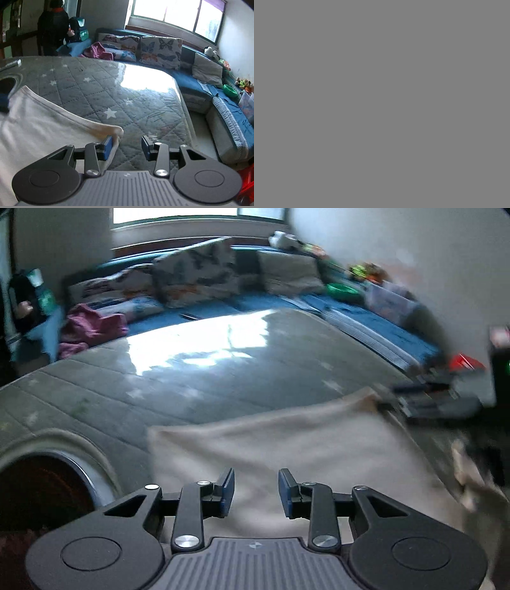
From the look of it, point <186, 90> is one hundred fifteen centimetres from the camera.
The depth at the cloth near <40, 123> is seventeen centimetres.
Between the star-patterned table near <111, 95> and point <208, 61>, the lens is nearest to the star-patterned table near <111, 95>.
The direct distance between the star-patterned table near <111, 95> and the pink garment near <98, 51> works out to one hundred twenty centimetres.
